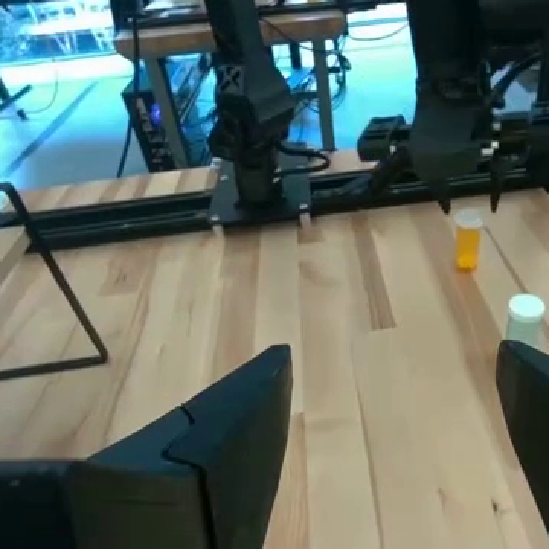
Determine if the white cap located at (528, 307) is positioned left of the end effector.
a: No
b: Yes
a: No

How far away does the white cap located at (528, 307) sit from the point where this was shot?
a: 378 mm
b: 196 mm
a: 378 mm

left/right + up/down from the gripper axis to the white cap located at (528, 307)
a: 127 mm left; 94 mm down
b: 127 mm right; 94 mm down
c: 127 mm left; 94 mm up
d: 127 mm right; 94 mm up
b: 127 mm right; 94 mm down

